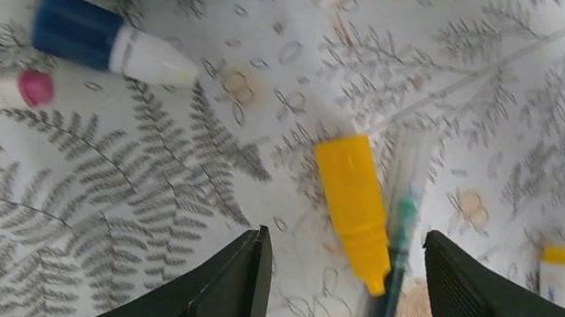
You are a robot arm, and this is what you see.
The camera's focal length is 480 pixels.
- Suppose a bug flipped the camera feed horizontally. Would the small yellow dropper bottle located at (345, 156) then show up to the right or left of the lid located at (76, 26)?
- left
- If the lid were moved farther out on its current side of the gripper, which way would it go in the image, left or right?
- left
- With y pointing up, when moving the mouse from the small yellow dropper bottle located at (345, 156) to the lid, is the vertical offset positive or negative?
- positive
